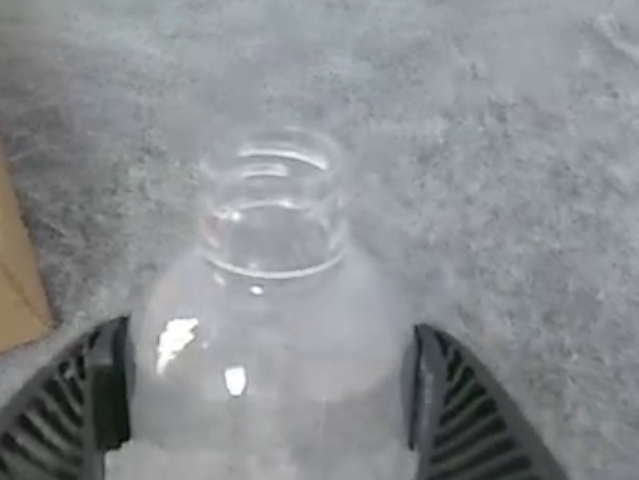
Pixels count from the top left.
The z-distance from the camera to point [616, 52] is 12 inches.
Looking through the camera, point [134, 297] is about 11 inches away.
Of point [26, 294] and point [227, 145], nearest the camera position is point [26, 294].
